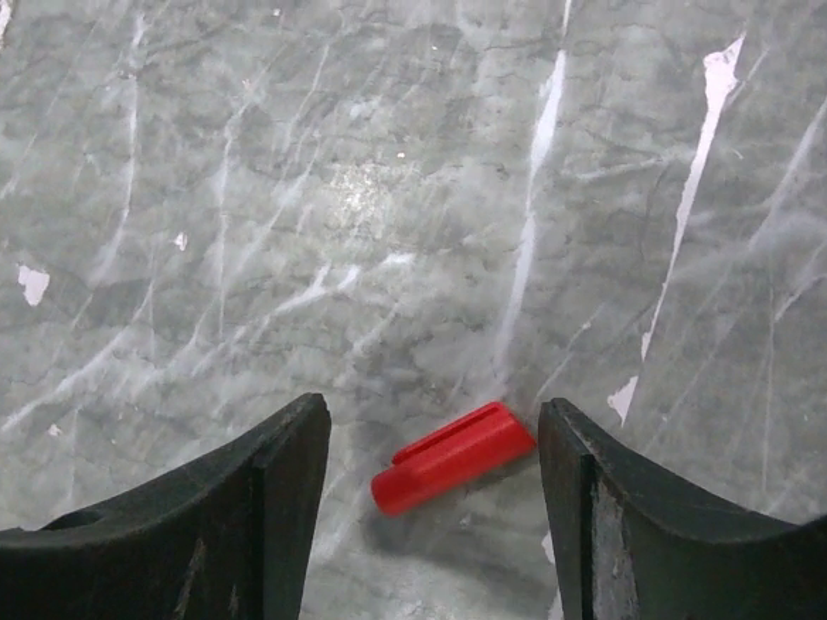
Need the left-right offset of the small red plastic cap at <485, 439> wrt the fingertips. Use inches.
Approximately 0.5 in right.
